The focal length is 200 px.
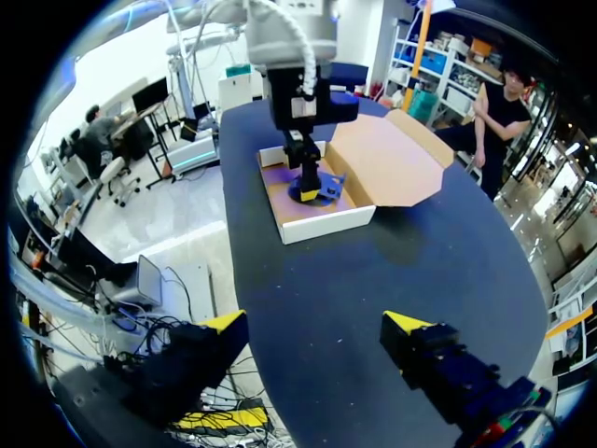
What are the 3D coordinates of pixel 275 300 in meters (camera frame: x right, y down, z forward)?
(-0.046, 0.076, 0.235)

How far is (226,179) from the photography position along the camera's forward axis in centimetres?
35.6

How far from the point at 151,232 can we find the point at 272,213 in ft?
4.763

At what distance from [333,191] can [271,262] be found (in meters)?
0.153

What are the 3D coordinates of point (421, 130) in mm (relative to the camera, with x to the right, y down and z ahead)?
(206, -207, 285)

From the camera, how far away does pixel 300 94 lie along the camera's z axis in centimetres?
16.0

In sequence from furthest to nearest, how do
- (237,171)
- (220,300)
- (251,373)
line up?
(220,300) → (251,373) → (237,171)

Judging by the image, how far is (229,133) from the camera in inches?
18.39

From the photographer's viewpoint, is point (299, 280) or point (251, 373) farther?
point (251, 373)

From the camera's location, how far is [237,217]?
0.305 metres

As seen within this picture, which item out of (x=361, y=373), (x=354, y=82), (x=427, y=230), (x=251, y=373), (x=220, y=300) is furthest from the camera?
(x=354, y=82)

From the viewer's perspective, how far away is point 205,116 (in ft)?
4.807

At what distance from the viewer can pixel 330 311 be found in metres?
0.232

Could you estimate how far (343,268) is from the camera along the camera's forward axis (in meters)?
0.265

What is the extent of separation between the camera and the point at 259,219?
0.994 feet

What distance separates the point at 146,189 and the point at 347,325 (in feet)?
7.167

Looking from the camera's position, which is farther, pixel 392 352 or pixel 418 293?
pixel 418 293

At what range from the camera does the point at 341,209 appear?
32.1 centimetres

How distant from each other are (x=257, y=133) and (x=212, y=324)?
0.515m

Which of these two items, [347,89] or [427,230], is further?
[347,89]

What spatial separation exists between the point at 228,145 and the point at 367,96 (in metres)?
3.609

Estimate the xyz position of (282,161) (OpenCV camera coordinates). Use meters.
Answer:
(-0.061, -0.159, 0.376)

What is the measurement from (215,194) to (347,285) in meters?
1.440
